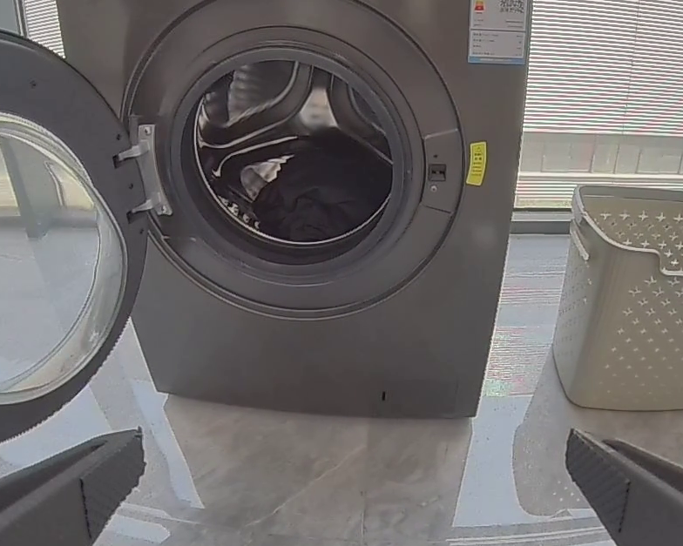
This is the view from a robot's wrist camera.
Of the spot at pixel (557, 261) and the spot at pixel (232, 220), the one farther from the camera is the spot at pixel (557, 261).
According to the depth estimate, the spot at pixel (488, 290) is 61.8 cm from the camera.
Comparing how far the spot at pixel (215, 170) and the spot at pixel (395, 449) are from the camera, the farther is the spot at pixel (395, 449).
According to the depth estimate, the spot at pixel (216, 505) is 66.3 cm from the camera.
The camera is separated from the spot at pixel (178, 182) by 58.6 cm.
